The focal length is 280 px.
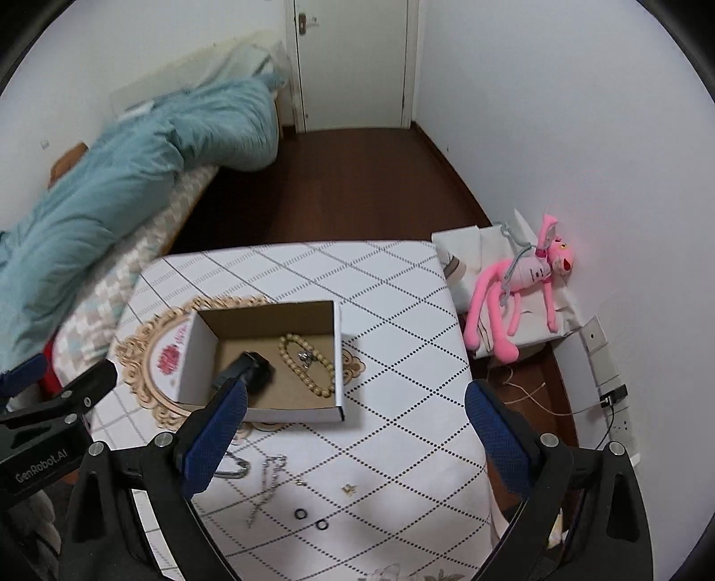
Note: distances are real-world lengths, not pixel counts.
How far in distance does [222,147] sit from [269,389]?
80.9 centimetres

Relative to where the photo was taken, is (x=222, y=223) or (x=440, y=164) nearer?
(x=222, y=223)

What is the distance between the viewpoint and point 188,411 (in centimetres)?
29.3

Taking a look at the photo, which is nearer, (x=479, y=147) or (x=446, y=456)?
(x=446, y=456)

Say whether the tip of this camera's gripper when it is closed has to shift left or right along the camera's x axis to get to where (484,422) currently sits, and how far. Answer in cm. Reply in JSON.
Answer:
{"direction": "right", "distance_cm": 4.7}

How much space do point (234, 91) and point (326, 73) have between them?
88.4 cm

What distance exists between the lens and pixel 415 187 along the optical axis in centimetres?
136.9

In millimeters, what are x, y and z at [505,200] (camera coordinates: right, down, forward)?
(589, -407, 914)

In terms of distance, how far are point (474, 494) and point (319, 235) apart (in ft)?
3.539

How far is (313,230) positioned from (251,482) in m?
1.049

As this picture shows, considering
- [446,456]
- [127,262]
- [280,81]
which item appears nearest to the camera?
[446,456]

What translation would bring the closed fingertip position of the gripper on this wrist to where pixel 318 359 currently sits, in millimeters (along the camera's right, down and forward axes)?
(-45, 32, 202)

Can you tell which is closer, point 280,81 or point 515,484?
point 515,484

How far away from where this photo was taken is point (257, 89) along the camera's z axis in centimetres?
109.0

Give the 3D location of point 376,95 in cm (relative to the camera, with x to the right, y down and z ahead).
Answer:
(16.9, -162.0, 168.8)

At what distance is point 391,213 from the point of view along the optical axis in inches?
48.24

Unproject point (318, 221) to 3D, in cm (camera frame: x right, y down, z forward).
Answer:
(-16.3, -37.4, 119.6)

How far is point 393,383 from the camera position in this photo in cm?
32.0

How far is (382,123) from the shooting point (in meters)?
1.899

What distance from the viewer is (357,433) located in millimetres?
287

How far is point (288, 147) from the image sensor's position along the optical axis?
5.654ft

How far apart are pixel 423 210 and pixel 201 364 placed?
120.3cm

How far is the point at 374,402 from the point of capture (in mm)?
307

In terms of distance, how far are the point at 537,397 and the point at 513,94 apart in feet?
3.430

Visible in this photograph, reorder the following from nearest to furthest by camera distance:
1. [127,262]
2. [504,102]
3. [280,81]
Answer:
[127,262] < [504,102] < [280,81]

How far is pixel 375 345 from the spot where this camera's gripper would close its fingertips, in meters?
0.223

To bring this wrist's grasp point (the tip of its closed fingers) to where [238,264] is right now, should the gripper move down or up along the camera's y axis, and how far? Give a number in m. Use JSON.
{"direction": "up", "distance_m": 0.104}
